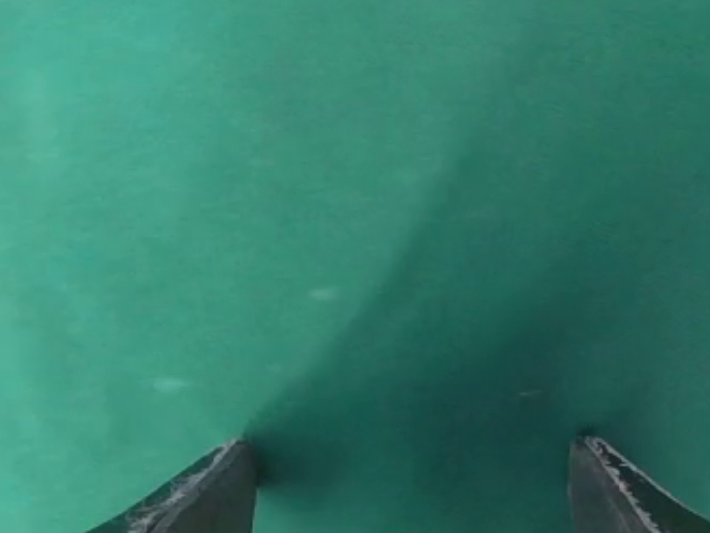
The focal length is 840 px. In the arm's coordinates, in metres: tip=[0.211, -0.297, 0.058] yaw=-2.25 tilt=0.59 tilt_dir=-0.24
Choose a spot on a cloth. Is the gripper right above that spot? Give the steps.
Cloth: at (406, 113)
Where the gripper would land: (432, 426)
Error right in the picture ~ -0.004 m
Error up in the picture ~ 0.058 m
Picture right, in the arm's axes = (cos(yaw), sin(yaw)) = (cos(-2.25), sin(-2.25)) = (-0.628, -0.778)
Picture up, in the arm's axes = (-sin(yaw), cos(yaw)) = (0.778, -0.628)
Move = error right * picture right + error up * picture up = -0.004 * (-0.628, -0.778) + 0.058 * (0.778, -0.628) = (0.048, -0.033) m
Goal = tip + move = (0.211, -0.297) + (0.048, -0.033) = (0.259, -0.330) m
Distance to move = sqrt(0.048**2 + (-0.033)**2) = 0.058 m
Lined up (within 0.02 m)? 0.058 >= 0.02, so no
